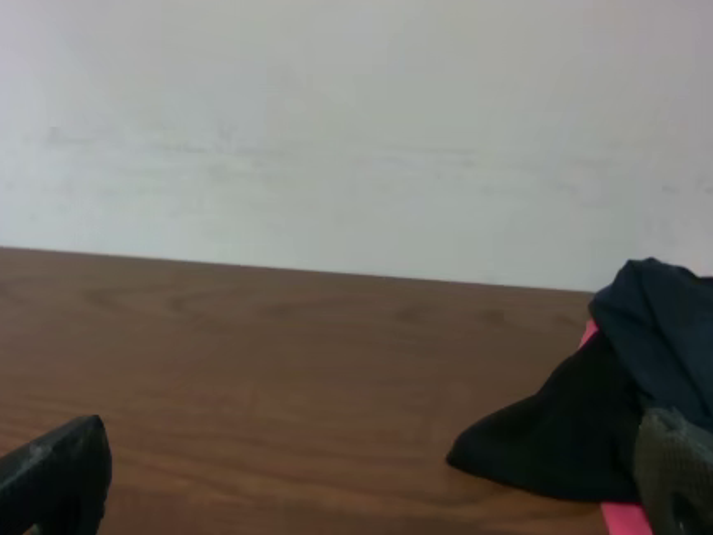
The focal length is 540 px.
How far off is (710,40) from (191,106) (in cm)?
53.5

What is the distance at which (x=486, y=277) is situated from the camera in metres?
0.637

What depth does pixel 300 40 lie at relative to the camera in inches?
21.41

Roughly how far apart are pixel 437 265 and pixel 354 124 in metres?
0.191

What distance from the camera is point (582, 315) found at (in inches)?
22.69

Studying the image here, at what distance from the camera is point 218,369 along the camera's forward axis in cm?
46.3

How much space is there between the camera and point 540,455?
1.156ft

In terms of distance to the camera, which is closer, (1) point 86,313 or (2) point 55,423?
(2) point 55,423

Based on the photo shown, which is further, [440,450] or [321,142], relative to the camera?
[321,142]

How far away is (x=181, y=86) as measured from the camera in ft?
1.885

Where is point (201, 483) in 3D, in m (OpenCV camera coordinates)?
(-0.100, 0.140, 0.348)

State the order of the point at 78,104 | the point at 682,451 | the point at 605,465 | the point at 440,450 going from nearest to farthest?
the point at 682,451 < the point at 605,465 < the point at 440,450 < the point at 78,104

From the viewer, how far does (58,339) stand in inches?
19.50

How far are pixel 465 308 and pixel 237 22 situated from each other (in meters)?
0.381

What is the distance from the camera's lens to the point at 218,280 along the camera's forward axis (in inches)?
24.41

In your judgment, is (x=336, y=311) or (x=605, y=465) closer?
(x=605, y=465)

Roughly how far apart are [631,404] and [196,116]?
50.5cm

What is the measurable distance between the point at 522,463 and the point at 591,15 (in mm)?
428

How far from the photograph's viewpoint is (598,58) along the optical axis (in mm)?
528

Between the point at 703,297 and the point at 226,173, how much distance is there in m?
0.495

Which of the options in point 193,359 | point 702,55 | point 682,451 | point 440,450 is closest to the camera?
point 682,451

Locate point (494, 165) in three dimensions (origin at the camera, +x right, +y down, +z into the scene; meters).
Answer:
(0.152, -0.112, 0.581)

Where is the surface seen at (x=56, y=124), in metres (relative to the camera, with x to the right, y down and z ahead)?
(-0.340, -0.163, 0.608)
